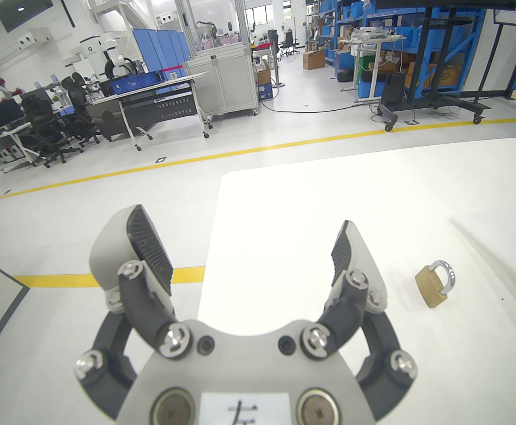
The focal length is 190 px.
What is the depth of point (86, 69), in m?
3.027
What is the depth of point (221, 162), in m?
2.007
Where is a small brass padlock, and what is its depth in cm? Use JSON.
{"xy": [430, 287], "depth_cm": 23.0}
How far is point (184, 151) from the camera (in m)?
2.394
